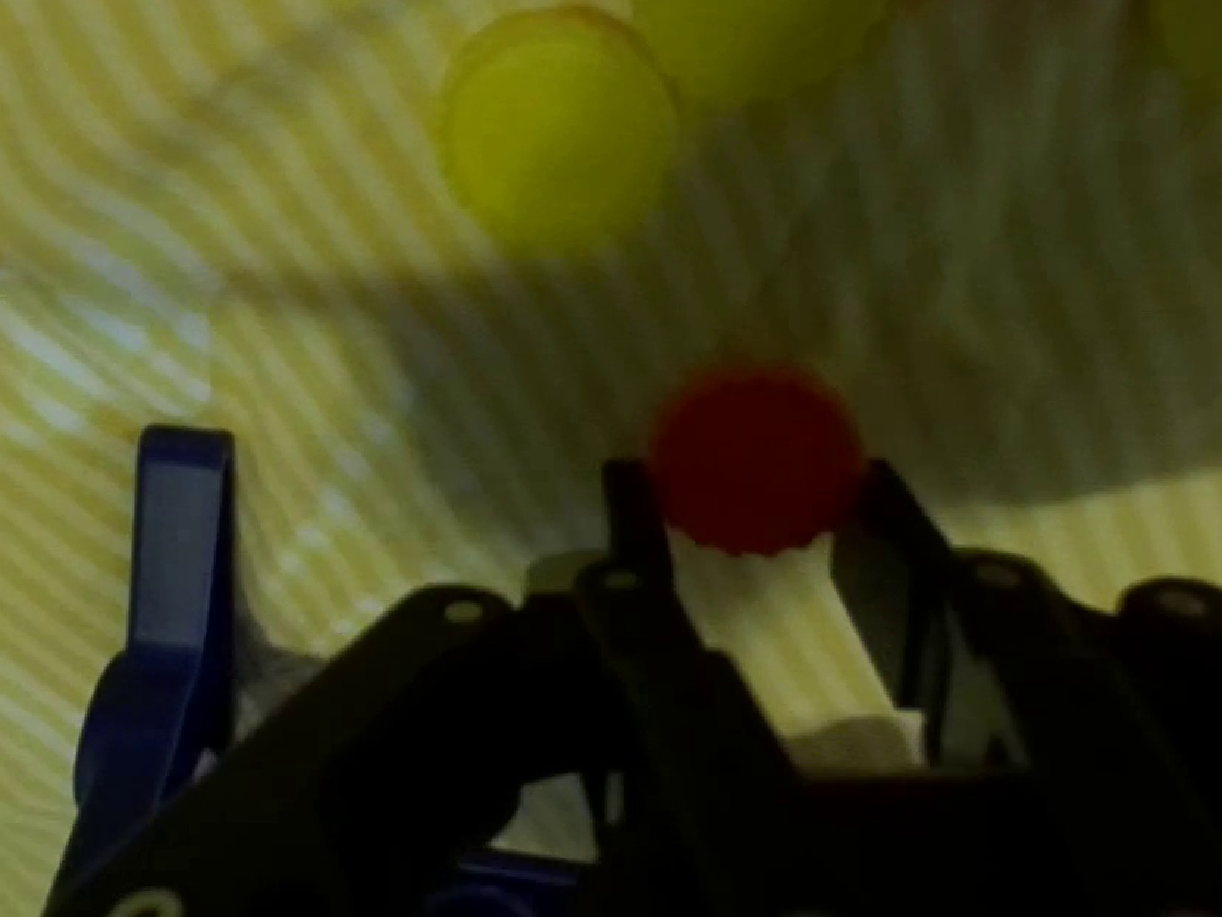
Q1. Give me the width of the red disc at [760, 463], please.
A1. Measured across, the red disc at [760, 463] comes to 2.9 cm.

Q2. Camera distance of the red disc at [760, 463]?
A2. The red disc at [760, 463] sits 15.0 cm from the camera.

